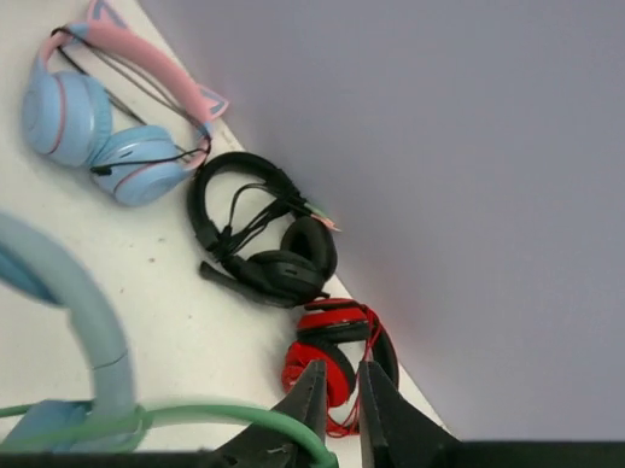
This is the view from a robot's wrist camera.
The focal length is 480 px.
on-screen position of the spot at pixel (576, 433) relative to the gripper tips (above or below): below
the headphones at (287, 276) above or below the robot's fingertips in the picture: above
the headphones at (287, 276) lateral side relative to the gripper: left
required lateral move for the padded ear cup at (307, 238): left
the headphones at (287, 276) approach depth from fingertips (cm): 28.3
